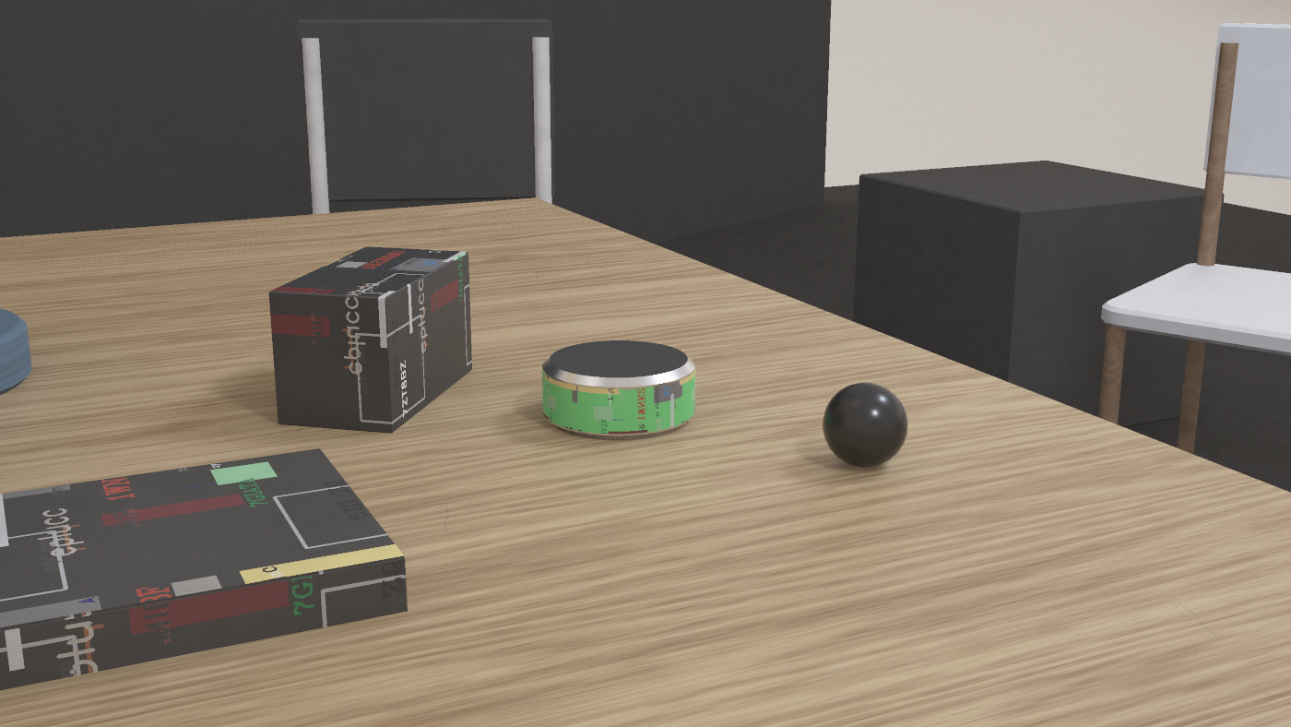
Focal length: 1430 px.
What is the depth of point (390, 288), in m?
0.776
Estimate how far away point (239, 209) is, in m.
3.593
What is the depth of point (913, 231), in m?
3.045
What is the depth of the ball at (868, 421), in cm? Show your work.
True size ≈ 4.1 cm
Opposite edges: (827, 443), (902, 405)
Size in pixels = √((902 − 827)² + (443 − 405)²) = 84 px
Depth = focal length × true size ÷ size in pixels = 1430 × 4.1 ÷ 84 = 69.8 cm
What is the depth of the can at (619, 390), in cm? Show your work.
True size ≈ 8.3 cm
Opposite edges: (542, 390), (694, 390)
Size in pixels = 694 − 542 = 152 px
Depth = focal length × true size ÷ size in pixels = 1430 × 8.3 ÷ 152 = 78.1 cm
